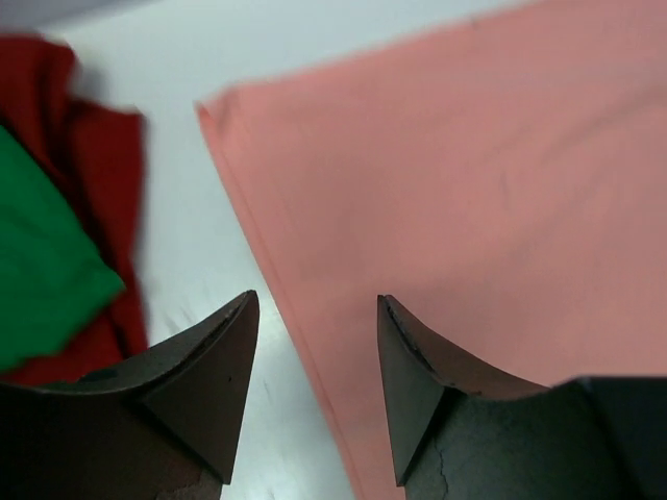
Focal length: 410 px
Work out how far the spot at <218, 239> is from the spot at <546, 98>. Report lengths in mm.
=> 277mm
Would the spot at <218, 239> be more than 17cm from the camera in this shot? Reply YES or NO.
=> YES
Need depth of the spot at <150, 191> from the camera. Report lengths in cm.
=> 30.2cm
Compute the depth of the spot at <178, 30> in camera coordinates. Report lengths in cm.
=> 32.6cm
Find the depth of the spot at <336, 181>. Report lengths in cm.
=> 30.5cm
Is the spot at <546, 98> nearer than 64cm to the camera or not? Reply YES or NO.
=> YES
